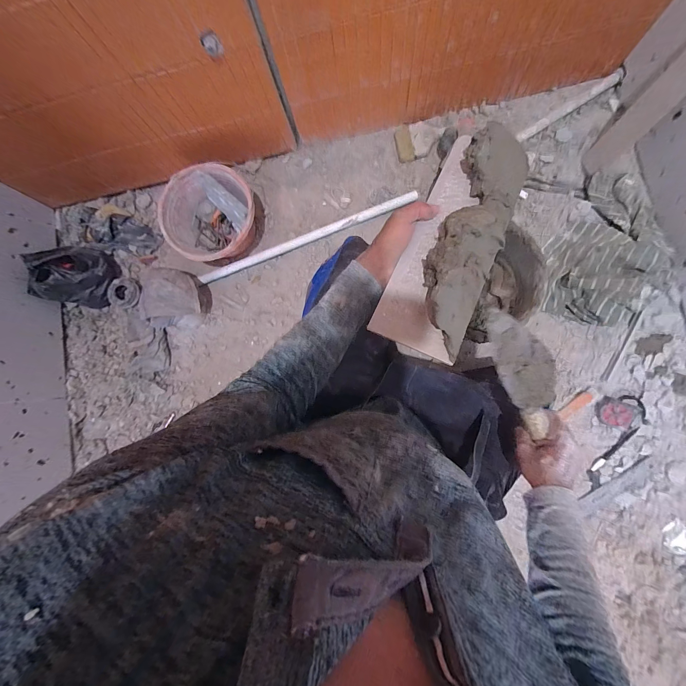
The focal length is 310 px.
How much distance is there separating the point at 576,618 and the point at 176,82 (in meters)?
1.137

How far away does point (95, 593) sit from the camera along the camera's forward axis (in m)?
0.135

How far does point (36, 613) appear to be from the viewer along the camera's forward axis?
4.95 inches

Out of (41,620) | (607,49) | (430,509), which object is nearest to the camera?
(41,620)

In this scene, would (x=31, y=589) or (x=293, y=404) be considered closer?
(x=31, y=589)

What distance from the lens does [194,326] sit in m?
0.913

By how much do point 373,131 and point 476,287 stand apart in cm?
75.7

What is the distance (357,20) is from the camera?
2.002ft

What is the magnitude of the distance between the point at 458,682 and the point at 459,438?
1.460 ft

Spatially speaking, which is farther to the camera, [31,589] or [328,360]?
[328,360]

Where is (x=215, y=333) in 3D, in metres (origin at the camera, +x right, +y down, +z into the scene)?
(-0.388, -0.029, 0.942)

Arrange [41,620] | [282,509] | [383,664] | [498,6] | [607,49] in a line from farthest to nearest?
[607,49], [498,6], [282,509], [383,664], [41,620]

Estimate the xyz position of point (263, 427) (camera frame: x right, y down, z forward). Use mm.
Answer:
(-77, 82, 300)

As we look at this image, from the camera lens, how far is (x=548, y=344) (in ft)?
2.662

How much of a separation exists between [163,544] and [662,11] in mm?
1275

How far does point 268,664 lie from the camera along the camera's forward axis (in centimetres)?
12.3

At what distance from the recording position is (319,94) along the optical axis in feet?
2.481

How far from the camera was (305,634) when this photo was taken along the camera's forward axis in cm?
13.3

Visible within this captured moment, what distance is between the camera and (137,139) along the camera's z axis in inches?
31.77

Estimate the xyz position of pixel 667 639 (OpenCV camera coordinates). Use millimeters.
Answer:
(780, 712, 745)

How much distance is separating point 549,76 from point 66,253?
137.7 centimetres

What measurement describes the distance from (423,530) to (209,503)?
16.1cm

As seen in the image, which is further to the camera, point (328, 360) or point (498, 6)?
point (498, 6)
